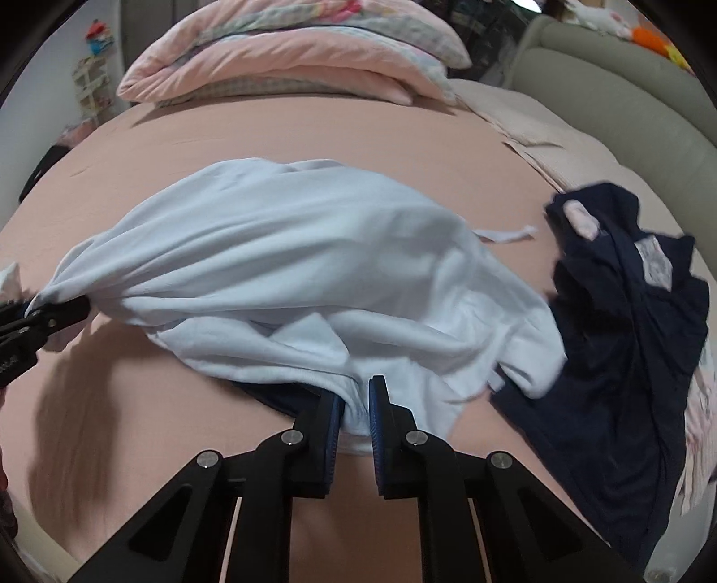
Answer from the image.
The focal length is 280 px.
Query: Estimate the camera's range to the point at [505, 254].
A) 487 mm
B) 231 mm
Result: B
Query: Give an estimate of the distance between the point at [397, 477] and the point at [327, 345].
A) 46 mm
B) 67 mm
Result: B
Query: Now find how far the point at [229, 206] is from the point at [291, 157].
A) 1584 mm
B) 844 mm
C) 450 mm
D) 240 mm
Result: D
